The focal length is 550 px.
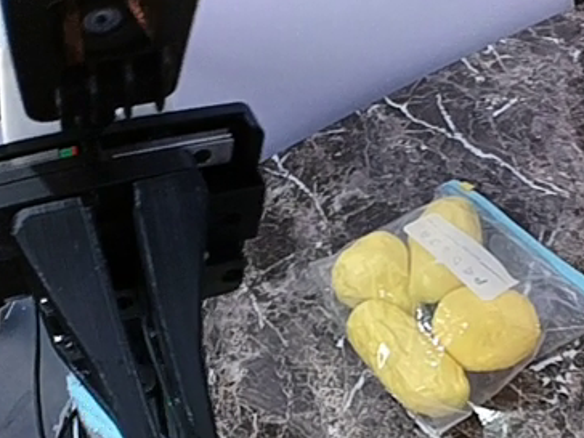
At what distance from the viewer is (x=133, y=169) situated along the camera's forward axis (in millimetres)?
143

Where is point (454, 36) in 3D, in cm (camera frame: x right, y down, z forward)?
(22.1, -25.7, 71.4)

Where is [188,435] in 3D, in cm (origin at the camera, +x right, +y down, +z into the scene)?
(-2.6, 5.2, 12.5)

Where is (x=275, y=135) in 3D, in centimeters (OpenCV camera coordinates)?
(-2.3, -11.1, 72.7)

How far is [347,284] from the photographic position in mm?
437

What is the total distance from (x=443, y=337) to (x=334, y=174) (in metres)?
0.29

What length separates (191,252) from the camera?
0.14m

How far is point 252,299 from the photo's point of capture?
549 mm

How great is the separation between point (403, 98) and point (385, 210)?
19.2 centimetres

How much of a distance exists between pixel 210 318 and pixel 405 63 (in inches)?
16.67

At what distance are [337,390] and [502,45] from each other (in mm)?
503

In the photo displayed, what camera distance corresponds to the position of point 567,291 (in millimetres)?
407

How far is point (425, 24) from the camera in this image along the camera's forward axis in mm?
693

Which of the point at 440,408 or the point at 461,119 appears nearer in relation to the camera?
the point at 440,408

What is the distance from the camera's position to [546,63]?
0.61 metres

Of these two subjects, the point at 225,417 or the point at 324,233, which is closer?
the point at 225,417

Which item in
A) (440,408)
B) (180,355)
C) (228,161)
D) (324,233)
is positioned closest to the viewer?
(180,355)

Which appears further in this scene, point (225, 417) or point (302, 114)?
point (302, 114)

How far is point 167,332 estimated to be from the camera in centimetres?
12.8

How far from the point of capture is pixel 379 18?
672mm

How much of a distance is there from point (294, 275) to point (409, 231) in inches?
5.94

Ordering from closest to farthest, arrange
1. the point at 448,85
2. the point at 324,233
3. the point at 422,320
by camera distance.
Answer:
the point at 422,320
the point at 324,233
the point at 448,85

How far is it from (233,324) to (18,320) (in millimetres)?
377
